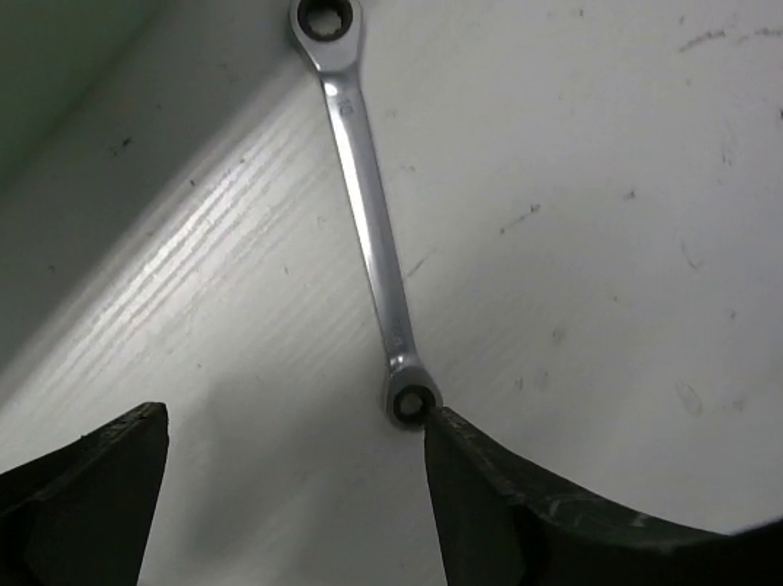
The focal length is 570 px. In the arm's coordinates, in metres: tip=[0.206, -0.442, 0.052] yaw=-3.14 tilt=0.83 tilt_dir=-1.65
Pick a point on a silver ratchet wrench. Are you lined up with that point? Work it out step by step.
Silver ratchet wrench: at (327, 24)
Going straight down, the gripper lands at: (288, 399)
Offset right in the picture ~ 0.011 m
Offset up in the picture ~ 0.114 m
Picture right, in the arm's axes = (cos(yaw), sin(yaw)) = (cos(-3.14), sin(-3.14)) = (-1.000, -0.002)
Picture up, in the arm's axes = (-sin(yaw), cos(yaw)) = (0.002, -1.000)
Move = offset right * picture right + offset up * picture up = 0.011 * (-1.000, -0.002) + 0.114 * (0.002, -1.000) = (-0.011, -0.114) m
New position = tip + move = (0.206, -0.442) + (-0.011, -0.114) = (0.195, -0.556) m
Distance to move = sqrt((-0.011)**2 + (-0.114)**2) = 0.115 m
Lined up (within 0.02 m)? 0.115 >= 0.02, so no
